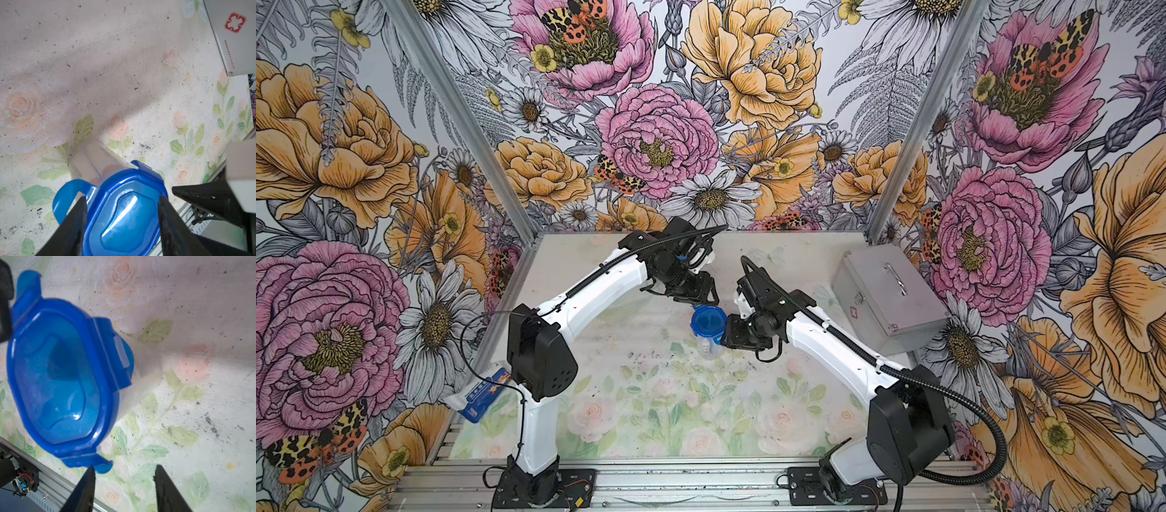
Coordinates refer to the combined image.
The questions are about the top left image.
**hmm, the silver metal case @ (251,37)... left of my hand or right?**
Right

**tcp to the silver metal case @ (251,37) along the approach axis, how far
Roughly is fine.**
29 cm

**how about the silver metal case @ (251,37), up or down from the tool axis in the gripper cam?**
Up

